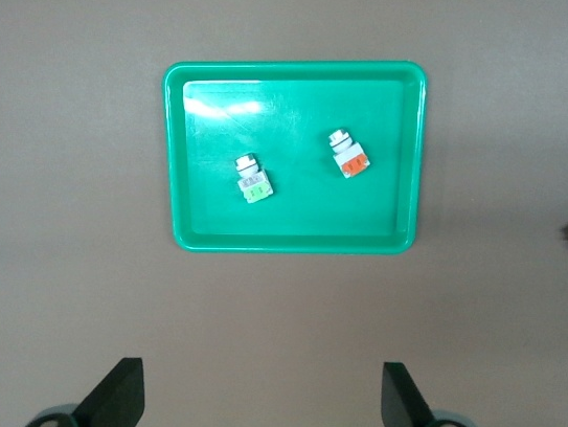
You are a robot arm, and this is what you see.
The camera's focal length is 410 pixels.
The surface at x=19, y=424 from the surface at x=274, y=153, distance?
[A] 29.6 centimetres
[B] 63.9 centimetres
[B] 63.9 centimetres

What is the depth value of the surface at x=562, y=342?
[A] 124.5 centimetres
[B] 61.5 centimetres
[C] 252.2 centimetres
[B] 61.5 centimetres

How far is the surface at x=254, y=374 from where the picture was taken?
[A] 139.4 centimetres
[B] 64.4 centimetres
[B] 64.4 centimetres

